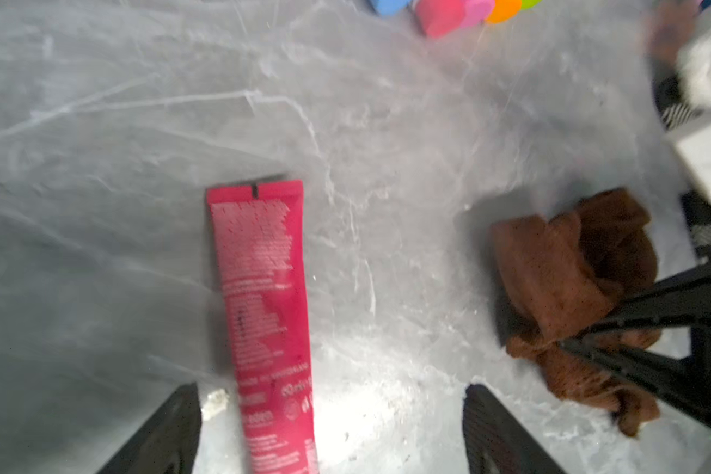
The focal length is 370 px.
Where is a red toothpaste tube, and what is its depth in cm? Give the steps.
Pixel: (255, 213)
Edges: (232, 356), (310, 350)
Apparent size = √((310 - 232)² + (356 - 350)²) = 78 px
True size ≈ 3.2 cm
Depth = focal length × true size / apparent size = 370 × 3.2 / 78 = 15.2 cm
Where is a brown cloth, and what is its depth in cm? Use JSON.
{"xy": [578, 260], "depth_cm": 20.0}
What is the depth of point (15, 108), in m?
0.15
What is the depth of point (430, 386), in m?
0.20
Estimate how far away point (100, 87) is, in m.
0.16
